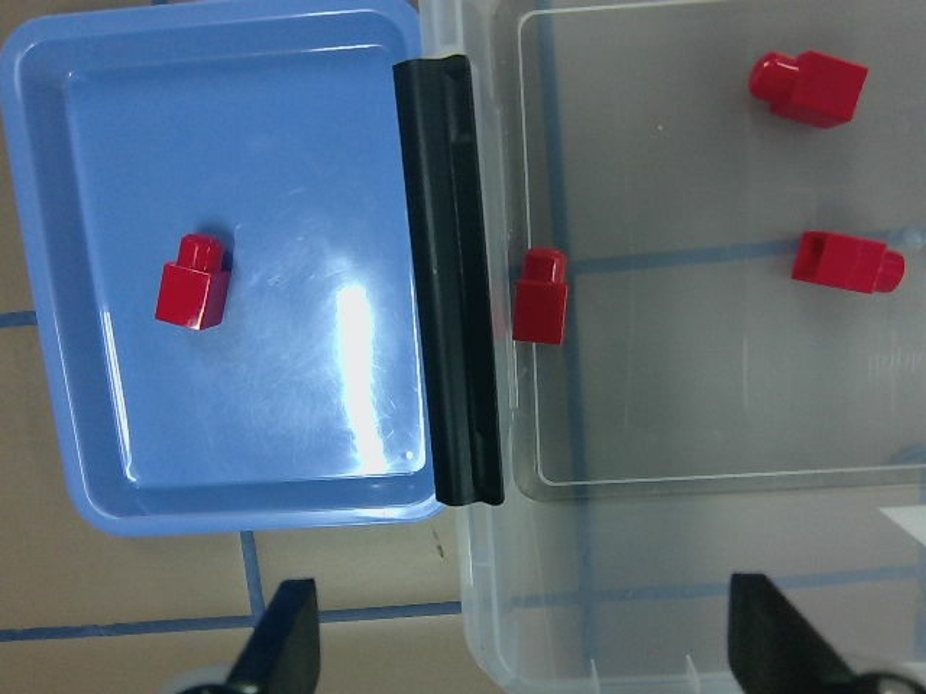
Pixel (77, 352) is 2.0 cm above the work surface.
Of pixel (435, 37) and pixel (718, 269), pixel (435, 37) is higher.
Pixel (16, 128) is 2.8 cm above the work surface.
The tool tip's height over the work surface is 29.4 cm.
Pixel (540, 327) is 3.9 cm above the work surface.
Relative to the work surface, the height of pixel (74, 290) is 1.5 cm.
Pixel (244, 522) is 2.7 cm above the work surface.
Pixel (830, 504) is 0.0 cm above the work surface.
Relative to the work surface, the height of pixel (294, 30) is 1.7 cm.
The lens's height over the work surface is 44.2 cm.
